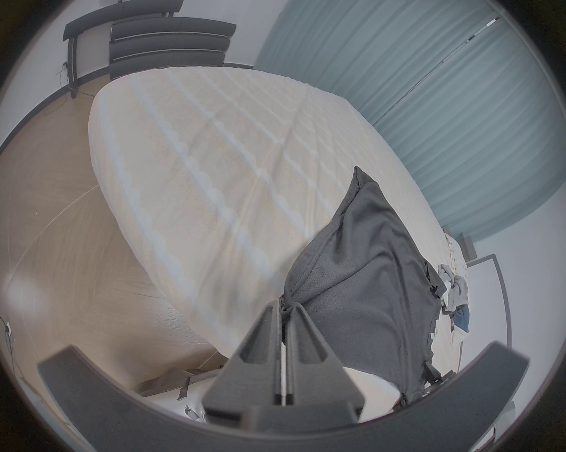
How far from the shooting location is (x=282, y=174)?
219 millimetres

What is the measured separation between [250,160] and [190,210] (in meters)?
0.108

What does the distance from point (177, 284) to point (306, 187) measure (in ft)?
0.689

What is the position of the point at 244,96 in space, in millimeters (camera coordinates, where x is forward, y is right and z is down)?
(261, -81, -278)

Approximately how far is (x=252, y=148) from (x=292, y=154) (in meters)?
0.074

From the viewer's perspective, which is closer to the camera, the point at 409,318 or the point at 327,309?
the point at 327,309

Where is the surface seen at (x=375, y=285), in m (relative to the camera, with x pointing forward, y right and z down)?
(0.212, 0.150, 0.096)

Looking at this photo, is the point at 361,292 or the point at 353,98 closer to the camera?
the point at 361,292

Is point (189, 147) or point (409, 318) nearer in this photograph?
point (189, 147)

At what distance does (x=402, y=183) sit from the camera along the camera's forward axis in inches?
23.84

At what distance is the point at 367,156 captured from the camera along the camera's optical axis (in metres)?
0.456

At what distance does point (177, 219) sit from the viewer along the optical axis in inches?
5.12

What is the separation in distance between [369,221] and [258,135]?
0.250 m

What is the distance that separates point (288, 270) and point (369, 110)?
5.432ft

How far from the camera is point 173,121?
0.162 metres

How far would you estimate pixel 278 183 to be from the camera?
0.685 ft

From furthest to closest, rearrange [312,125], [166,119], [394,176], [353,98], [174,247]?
[353,98] → [394,176] → [312,125] → [166,119] → [174,247]

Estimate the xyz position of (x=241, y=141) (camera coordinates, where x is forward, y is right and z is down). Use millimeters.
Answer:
(205, -60, -124)

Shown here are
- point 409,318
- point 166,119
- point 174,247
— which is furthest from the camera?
point 409,318

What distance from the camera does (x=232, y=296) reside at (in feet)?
0.430

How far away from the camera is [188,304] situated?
0.116m

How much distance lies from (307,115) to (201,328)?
1.604 ft

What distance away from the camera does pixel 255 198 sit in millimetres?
181
